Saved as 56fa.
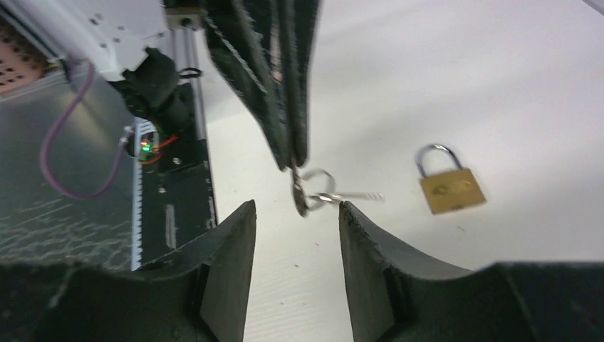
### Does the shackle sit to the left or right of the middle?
right

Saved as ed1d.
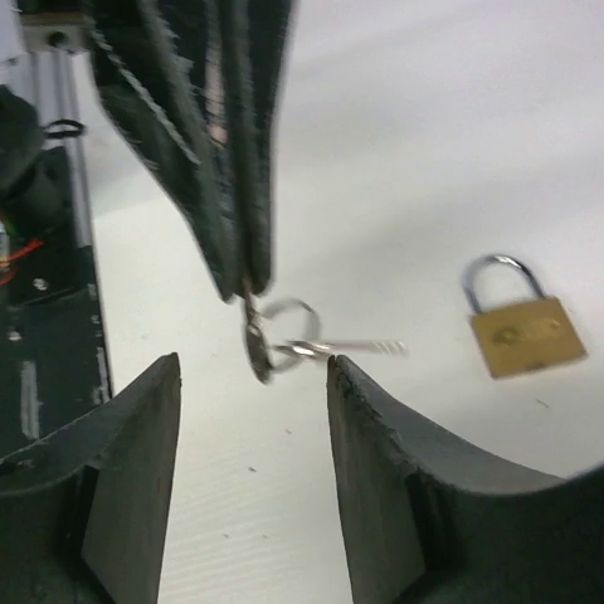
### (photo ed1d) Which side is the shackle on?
right

